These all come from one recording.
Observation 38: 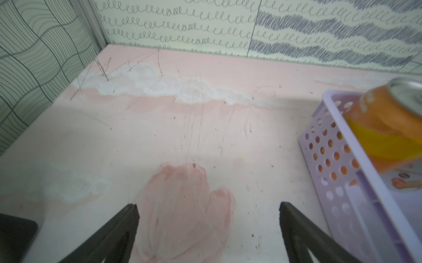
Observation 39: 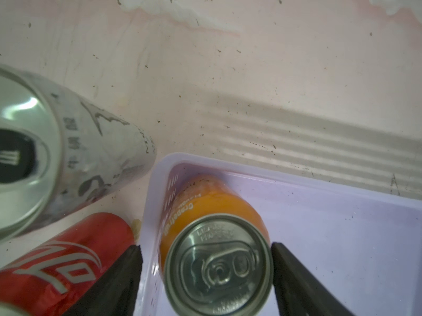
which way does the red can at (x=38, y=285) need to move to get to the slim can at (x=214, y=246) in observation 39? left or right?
right

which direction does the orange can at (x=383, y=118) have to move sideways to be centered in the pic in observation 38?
left

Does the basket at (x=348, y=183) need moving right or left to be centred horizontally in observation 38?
left

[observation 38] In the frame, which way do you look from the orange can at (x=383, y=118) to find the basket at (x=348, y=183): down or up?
down

